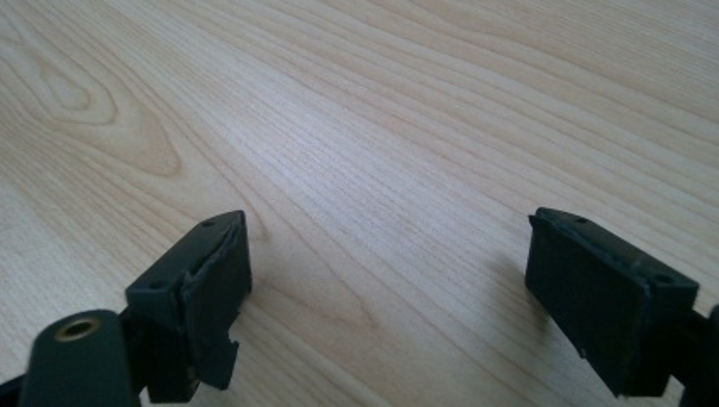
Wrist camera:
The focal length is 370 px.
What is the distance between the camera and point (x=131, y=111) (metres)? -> 0.138m
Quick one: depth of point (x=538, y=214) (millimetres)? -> 87mm
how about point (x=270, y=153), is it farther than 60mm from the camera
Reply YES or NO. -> YES
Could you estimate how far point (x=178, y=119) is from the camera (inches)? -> 5.4in
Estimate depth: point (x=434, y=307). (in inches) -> 4.1in
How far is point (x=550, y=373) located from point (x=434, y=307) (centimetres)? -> 3.4cm
